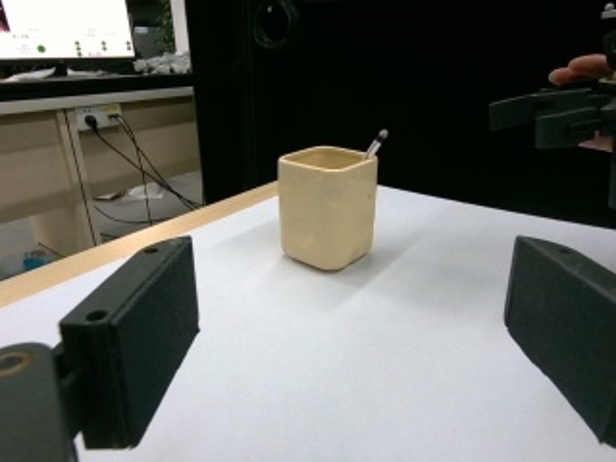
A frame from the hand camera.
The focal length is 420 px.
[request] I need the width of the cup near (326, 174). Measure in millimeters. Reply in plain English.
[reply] Around 97 mm across.
